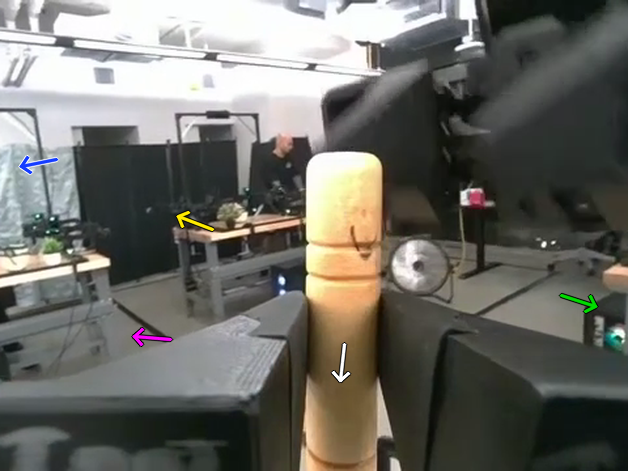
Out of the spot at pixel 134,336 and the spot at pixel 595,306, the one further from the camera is the spot at pixel 134,336.
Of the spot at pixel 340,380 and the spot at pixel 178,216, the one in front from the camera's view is the spot at pixel 340,380.
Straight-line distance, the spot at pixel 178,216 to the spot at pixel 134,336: 3.5 feet.
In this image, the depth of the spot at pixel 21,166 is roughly 11.9 feet.
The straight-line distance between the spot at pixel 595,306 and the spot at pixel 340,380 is 8.4 feet.
